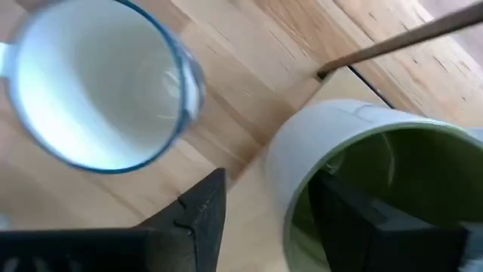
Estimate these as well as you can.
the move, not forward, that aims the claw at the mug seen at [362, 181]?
6.9 cm to the right, 3.2 cm down
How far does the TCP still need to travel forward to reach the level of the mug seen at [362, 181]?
5.1 cm
